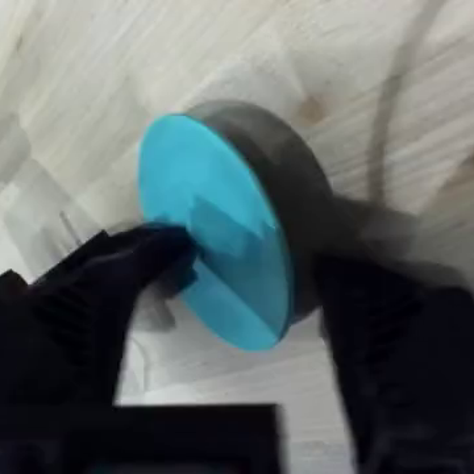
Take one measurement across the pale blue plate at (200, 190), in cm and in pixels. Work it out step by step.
Physical size ≈ 11.0 cm
Edges: (165, 115), (270, 347)
Size in pixels = √((270 - 165)² + (347 - 115)²) = 255 px
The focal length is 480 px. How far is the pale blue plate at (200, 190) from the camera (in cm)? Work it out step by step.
Distance from the camera = focal length × physical size / size in pixels = 480 × 11.0 / 255 = 20.7 cm
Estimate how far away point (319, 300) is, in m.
0.218
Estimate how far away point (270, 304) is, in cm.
19.9
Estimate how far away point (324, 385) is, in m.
0.231
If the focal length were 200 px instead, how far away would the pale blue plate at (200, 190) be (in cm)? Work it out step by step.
Distance from the camera = focal length × physical size / size in pixels = 200 × 11.0 / 255 = 8.6 cm
